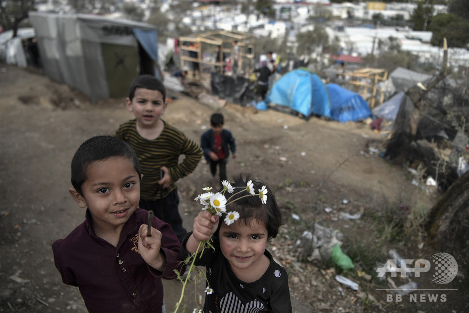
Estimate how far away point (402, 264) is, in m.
3.207
